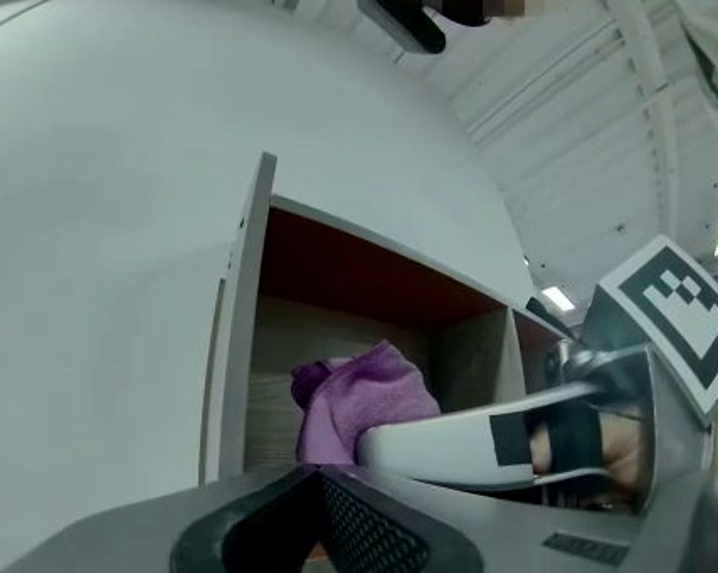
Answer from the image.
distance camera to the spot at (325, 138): 48 cm.
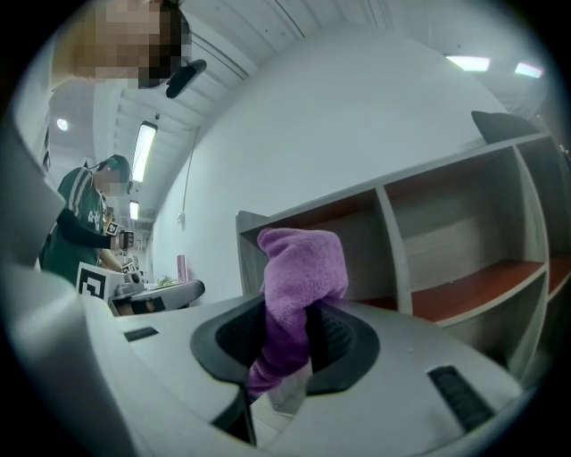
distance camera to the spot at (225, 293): 57 cm.
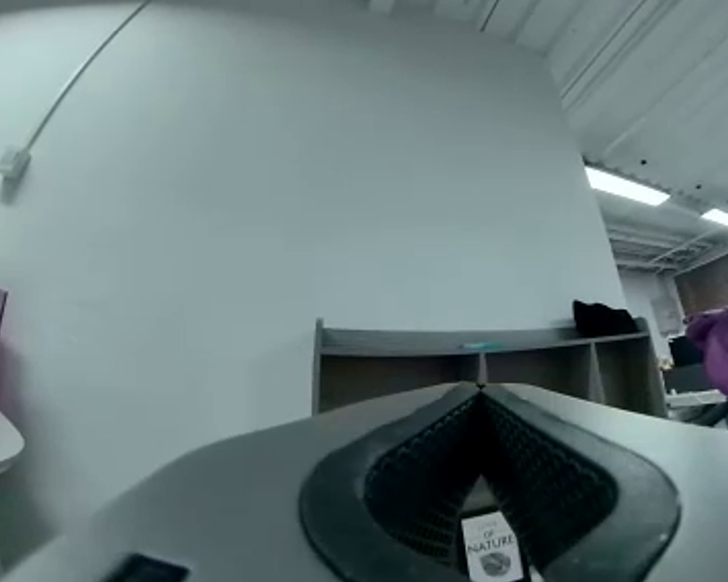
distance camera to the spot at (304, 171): 81 cm.
